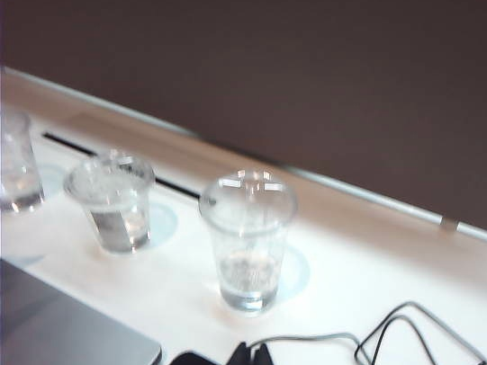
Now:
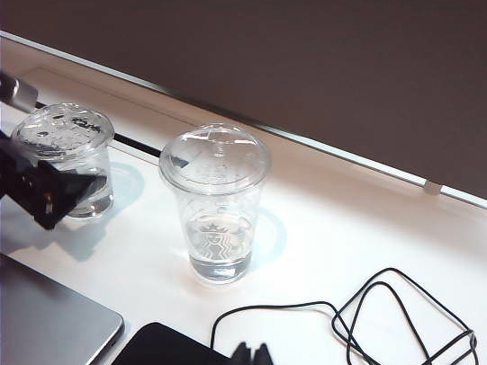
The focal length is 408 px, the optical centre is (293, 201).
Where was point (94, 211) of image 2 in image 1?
[132, 248]
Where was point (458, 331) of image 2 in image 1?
[474, 362]
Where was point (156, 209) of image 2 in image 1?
[189, 246]
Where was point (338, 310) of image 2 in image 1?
[360, 342]
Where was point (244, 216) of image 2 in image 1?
[272, 253]
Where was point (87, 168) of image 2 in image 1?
[129, 209]
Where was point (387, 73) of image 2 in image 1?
[402, 120]
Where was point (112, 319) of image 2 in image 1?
[152, 347]
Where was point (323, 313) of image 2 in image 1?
[346, 344]
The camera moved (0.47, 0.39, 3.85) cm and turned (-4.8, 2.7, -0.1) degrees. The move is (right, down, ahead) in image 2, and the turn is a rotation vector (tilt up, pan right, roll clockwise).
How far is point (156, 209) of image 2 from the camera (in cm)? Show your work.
Match in image 1: (189, 246)
Lens distortion: small
Without the rotation = (189, 246) rotated by (4.8, -2.7, 0.1) degrees = (169, 212)
Parallax in x = 169 - 156 = 13 px
Pixels from centre = 169 - 293 = -124 px
Depth = (focal length * move right - pixels from centre * move ahead) / parallax = (408 * 0.47 - (-124) * 3.85) / 13 = (191.76 - (-477.4)) / 13 = 669.16 / 13 = 51.5 cm
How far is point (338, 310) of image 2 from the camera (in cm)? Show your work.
Match in image 1: (360, 342)
Lens distortion: small
Without the rotation = (360, 342) rotated by (4.8, -2.7, 0.1) degrees = (339, 304)
Parallax in y = 304 - 310 = -6 px, too small to triangulate
Estimated depth: about 42.5 cm
